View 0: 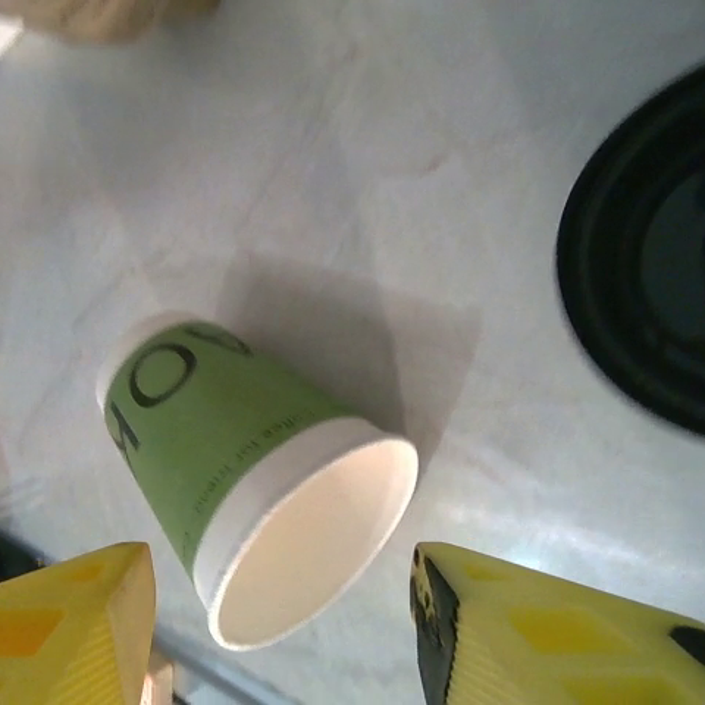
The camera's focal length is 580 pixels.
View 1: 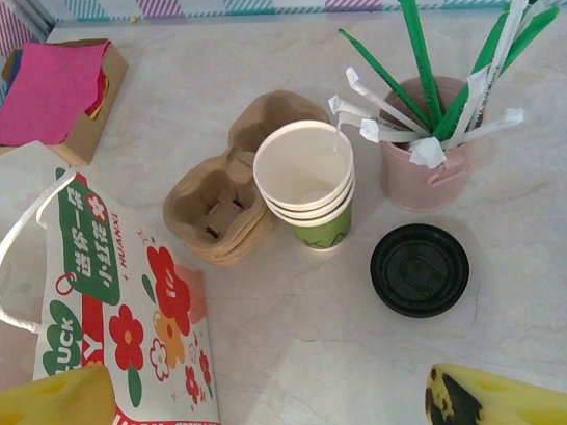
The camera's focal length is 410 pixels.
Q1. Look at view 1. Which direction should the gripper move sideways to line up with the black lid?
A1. right

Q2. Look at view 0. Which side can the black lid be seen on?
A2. right

